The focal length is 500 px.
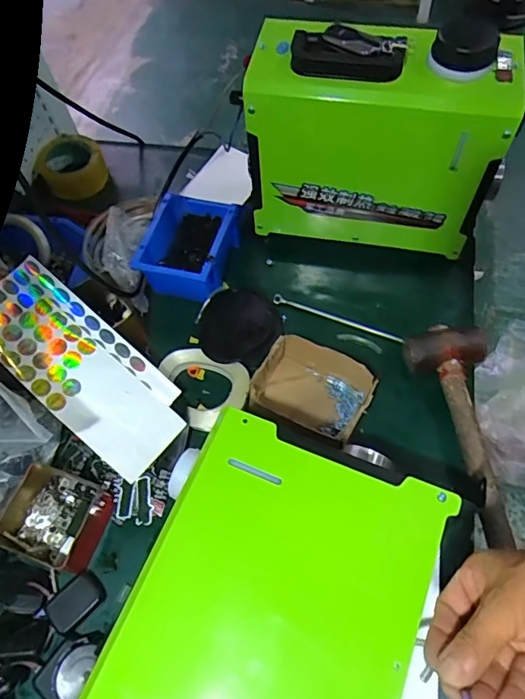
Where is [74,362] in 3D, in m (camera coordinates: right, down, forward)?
(-0.235, 0.016, 0.630)

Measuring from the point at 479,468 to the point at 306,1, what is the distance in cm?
215.9

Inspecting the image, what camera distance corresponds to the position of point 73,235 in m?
0.750

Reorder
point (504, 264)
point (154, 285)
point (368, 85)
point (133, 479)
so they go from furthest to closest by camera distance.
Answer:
point (504, 264) > point (154, 285) > point (133, 479) > point (368, 85)

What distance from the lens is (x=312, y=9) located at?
78.90 inches

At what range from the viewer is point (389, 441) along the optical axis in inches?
24.37

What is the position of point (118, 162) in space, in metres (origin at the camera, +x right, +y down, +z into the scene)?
(-0.255, -0.331, 0.891)

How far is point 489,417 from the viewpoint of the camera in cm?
112.5

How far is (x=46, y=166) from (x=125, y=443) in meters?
0.493

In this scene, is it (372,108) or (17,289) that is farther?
(17,289)

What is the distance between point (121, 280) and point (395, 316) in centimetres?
39.3

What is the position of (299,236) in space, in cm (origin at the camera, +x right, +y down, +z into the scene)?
(5.4, -16.7, 74.0)

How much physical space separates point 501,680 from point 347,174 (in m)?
0.528

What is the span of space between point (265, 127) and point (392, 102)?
5.69 inches

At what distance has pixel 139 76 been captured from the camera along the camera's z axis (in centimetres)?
185.8

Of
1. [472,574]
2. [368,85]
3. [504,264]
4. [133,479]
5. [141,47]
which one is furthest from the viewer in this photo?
[141,47]

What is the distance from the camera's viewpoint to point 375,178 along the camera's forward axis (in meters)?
0.621

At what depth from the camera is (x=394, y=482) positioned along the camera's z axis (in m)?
0.468

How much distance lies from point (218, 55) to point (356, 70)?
1.517 metres

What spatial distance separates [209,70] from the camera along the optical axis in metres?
1.737

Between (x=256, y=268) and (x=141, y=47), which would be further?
(x=141, y=47)

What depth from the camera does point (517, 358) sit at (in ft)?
4.190

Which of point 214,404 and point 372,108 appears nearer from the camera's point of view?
point 372,108
